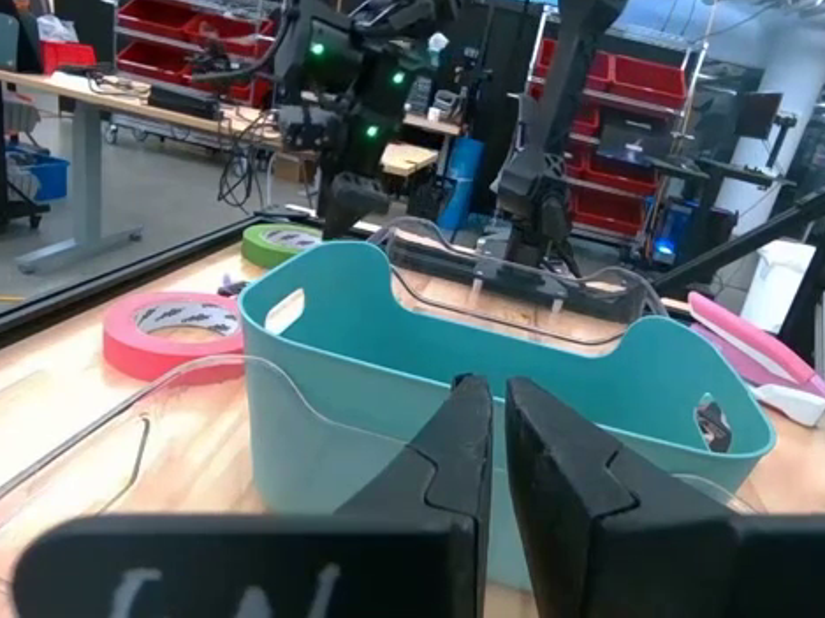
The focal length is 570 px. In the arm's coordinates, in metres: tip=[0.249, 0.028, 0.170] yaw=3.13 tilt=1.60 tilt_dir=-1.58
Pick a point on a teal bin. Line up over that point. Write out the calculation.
Teal bin: pixel (349, 434)
Going straight down, the gripper lands: below the picture
Gap right in the picture ≈ -0.034 m
Gap up in the picture ≈ 0.111 m
Picture right, in the arm's axes = (cos(yaw), sin(yaw)) = (cos(3.13), sin(3.13)) = (-1.000, 0.012)
Picture up, in the arm's axes = (-sin(yaw), cos(yaw)) = (-0.012, -1.000)
Move = gap right × picture right + gap up × picture up = -0.034 × (-1.000, 0.012) + 0.111 × (-0.012, -1.000) = (0.033, -0.111) m
Goal = tip + move = (0.249, 0.028) + (0.033, -0.111) = (0.282, -0.083) m
Distance to move = √(0.033² + (-0.111)²) = 0.116 m
Lined up before the move (within 0.02 m)? 0.116 ≥ 0.02, so no
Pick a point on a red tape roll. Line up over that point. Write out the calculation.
Red tape roll: pixel (141, 354)
Going straight down, the gripper lands: below the picture
Gap right in the picture ≈ -0.202 m
Gap up in the picture ≈ 0.278 m
Picture right, in the arm's axes = (cos(yaw), sin(yaw)) = (cos(3.13), sin(3.13)) = (-1.000, 0.012)
Picture up, in the arm's axes = (-sin(yaw), cos(yaw)) = (-0.012, -1.000)
Move = gap right × picture right + gap up × picture up = -0.202 × (-1.000, 0.012) + 0.278 × (-0.012, -1.000) = (0.199, -0.280) m
Goal = tip + move = (0.249, 0.028) + (0.199, -0.280) = (0.448, -0.252) m
Distance to move = √(0.199² + (-0.280)²) = 0.344 m
Lined up before the move (within 0.02 m)? 0.344 ≥ 0.02, so no
